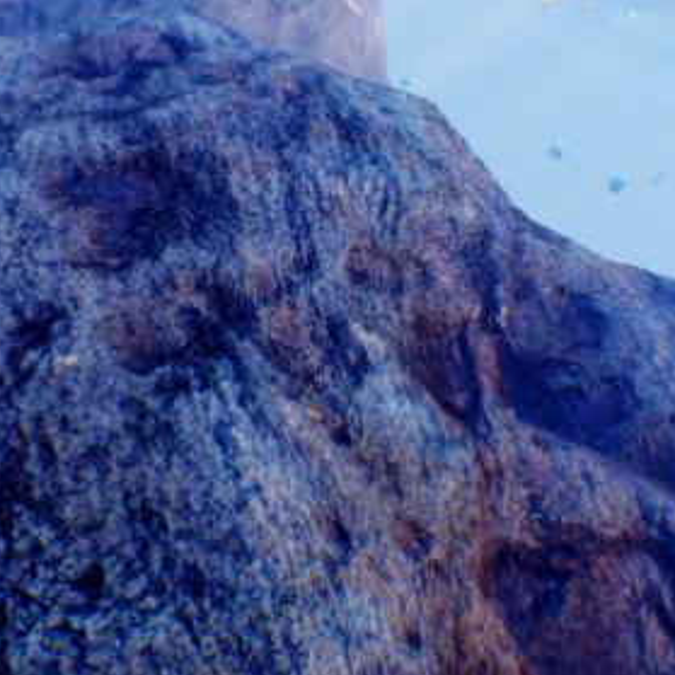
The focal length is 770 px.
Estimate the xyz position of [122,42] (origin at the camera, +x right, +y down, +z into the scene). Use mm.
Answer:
(-1481, -2041, 5027)

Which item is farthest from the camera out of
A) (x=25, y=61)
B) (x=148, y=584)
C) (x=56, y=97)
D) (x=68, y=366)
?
(x=25, y=61)

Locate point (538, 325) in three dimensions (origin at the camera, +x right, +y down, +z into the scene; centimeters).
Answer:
(124, -11, 488)

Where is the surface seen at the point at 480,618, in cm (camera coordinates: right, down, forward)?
(49, 95, 289)

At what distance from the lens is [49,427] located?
262cm

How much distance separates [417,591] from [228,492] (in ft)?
2.32

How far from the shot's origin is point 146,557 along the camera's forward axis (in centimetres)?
226

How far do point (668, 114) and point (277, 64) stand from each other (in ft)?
265

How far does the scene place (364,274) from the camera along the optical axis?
3.55m

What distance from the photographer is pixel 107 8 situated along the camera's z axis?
7228 millimetres

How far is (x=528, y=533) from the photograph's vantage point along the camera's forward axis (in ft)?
11.8

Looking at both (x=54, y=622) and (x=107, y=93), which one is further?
(x=107, y=93)

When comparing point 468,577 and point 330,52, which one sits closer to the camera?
point 468,577

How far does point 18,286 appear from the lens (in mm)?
3087

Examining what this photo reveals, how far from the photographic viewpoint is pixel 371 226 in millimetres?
3778

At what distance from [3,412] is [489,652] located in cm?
185

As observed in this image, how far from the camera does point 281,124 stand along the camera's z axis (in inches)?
162

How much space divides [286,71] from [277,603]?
11.1 feet

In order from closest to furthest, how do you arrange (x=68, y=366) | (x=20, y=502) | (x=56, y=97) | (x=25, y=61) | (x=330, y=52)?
(x=20, y=502)
(x=68, y=366)
(x=56, y=97)
(x=25, y=61)
(x=330, y=52)

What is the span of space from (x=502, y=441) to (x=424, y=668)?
133 cm

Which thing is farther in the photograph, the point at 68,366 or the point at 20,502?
the point at 68,366

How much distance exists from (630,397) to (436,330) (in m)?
1.46

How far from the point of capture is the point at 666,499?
3899mm
